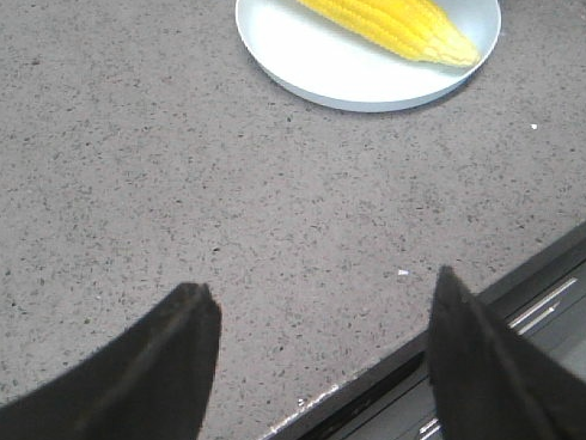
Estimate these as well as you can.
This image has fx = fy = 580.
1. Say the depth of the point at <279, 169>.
352 mm
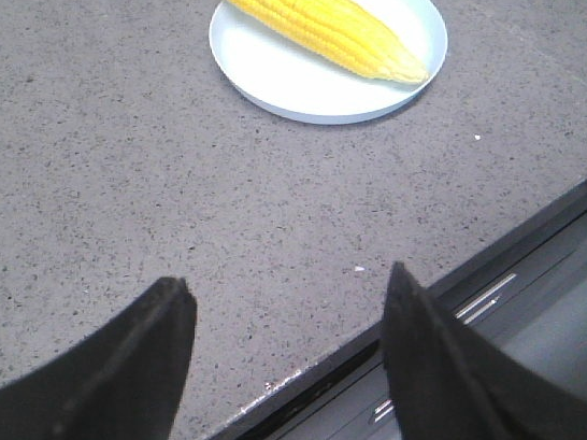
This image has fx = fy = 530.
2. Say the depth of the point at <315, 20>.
375 mm
